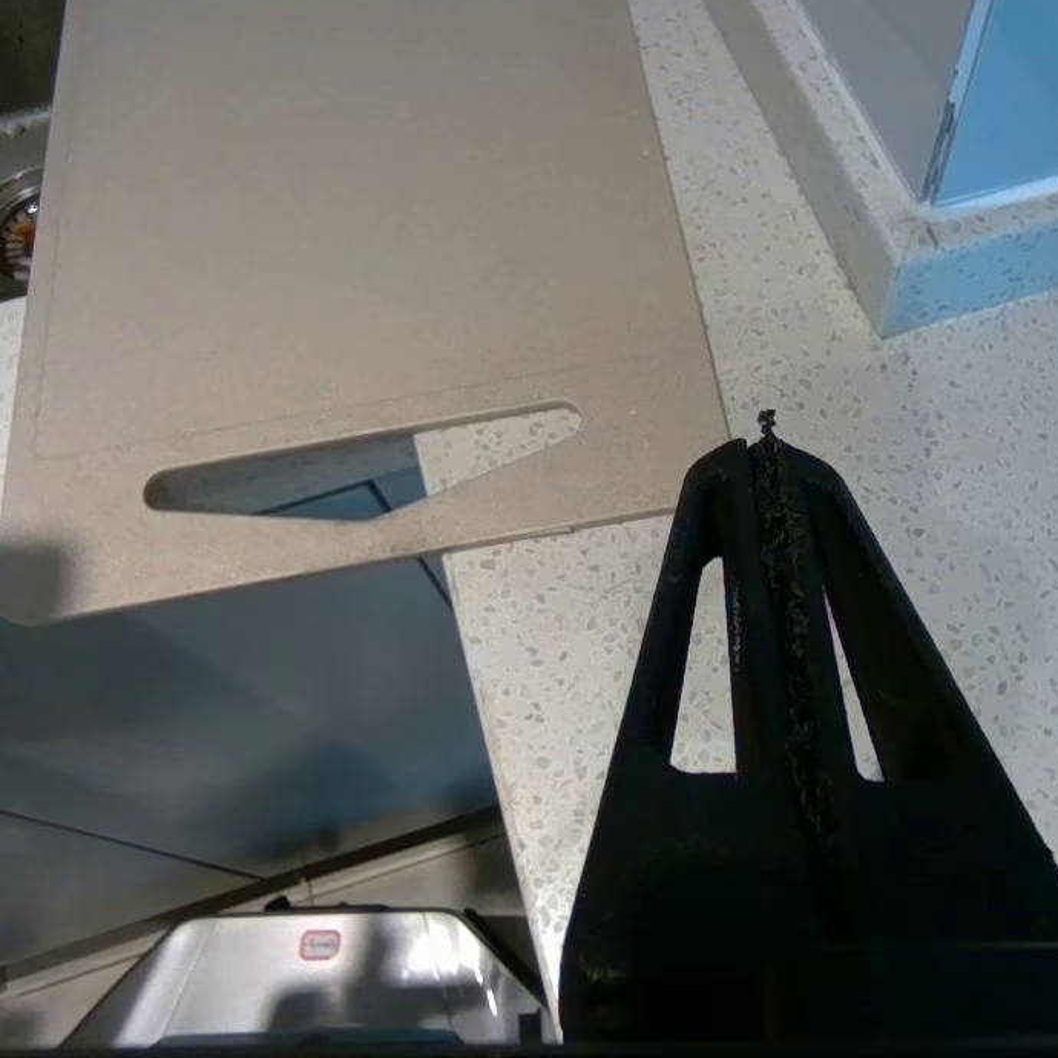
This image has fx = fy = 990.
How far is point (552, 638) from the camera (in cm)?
30.9
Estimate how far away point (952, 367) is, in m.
0.343
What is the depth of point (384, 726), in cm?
63.1
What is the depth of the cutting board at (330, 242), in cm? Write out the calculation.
Real span ≈ 24.6 cm
Edge pixels: (29, 295), (668, 183)
Span in the image = √((668 − 29)² + (295 − 183)²) = 649 px
Depth = focal length × real span ÷ span in the image = 990 × 24.6 ÷ 649 = 37.5 cm
